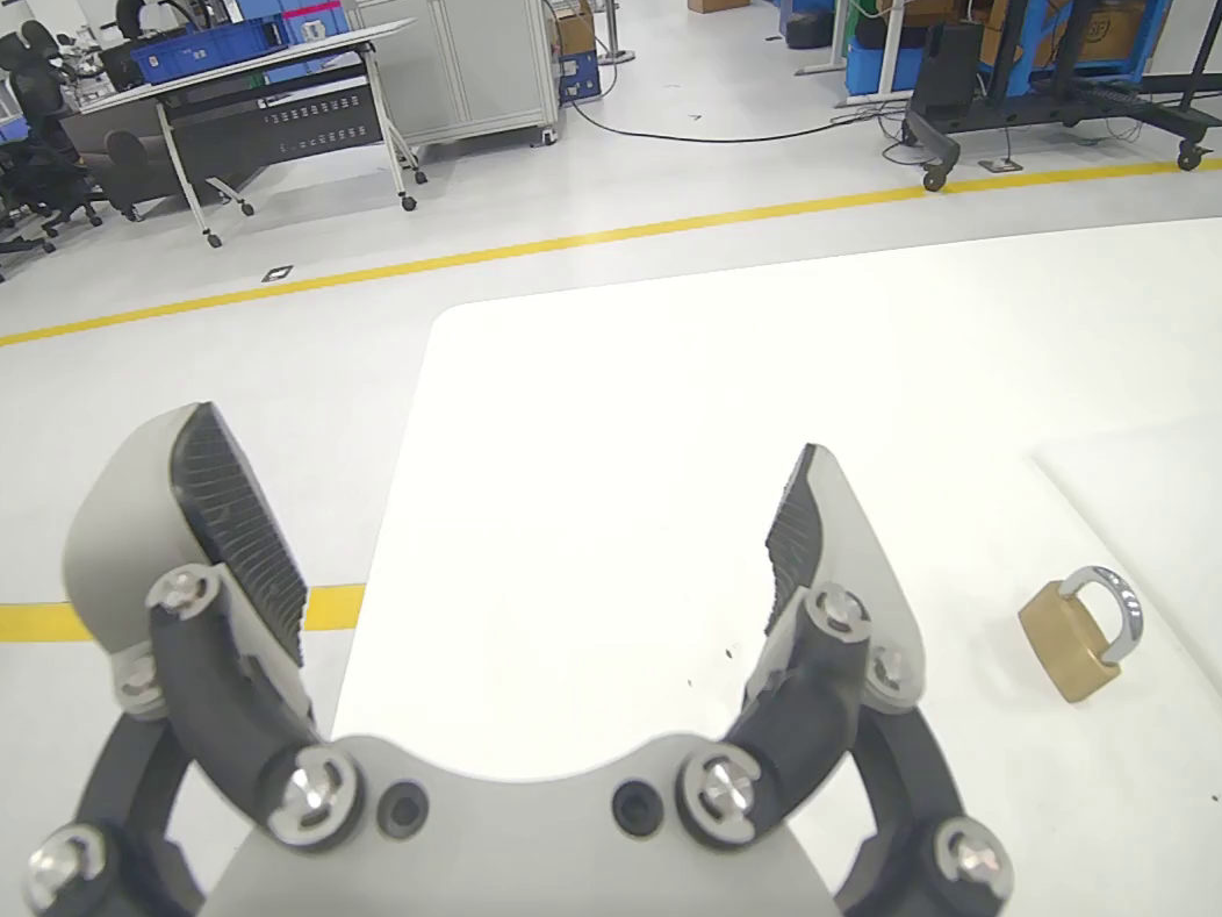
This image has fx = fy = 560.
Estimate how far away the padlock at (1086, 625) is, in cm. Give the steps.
Actual size ≈ 4.2 cm
Edges: (1059, 581), (1117, 675)
Size in pixels = √((1117 − 1059)² + (675 − 581)²) = 110 px
Depth = focal length × actual size ÷ size in pixels = 560 × 4.2 ÷ 110 = 21.4 cm
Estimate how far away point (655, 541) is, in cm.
32.7
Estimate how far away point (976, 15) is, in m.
2.292
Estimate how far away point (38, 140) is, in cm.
329.9
